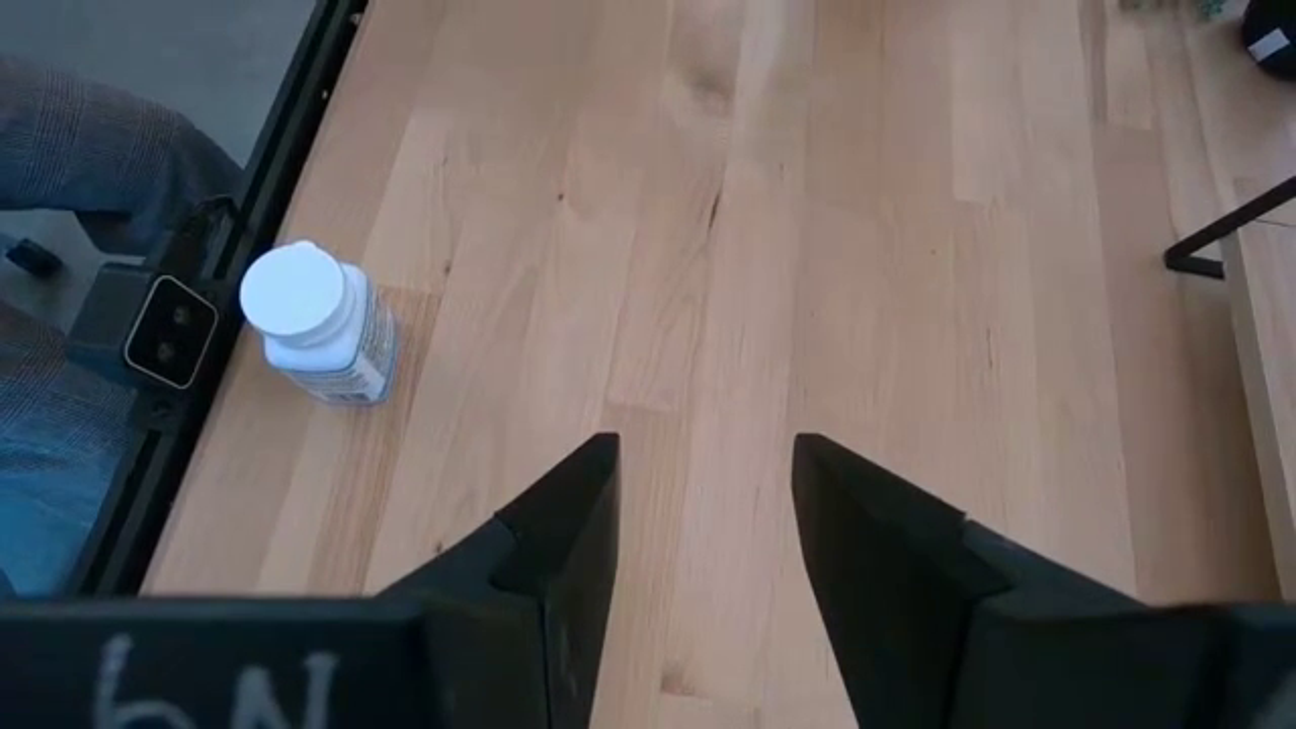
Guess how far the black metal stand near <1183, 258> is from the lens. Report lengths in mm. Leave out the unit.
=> 399
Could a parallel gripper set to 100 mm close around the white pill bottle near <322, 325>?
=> Yep.
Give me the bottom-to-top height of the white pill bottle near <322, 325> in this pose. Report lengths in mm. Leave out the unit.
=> 82
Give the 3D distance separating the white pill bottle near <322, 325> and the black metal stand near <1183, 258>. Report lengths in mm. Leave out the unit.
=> 476
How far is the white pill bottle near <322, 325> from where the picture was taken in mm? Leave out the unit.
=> 260
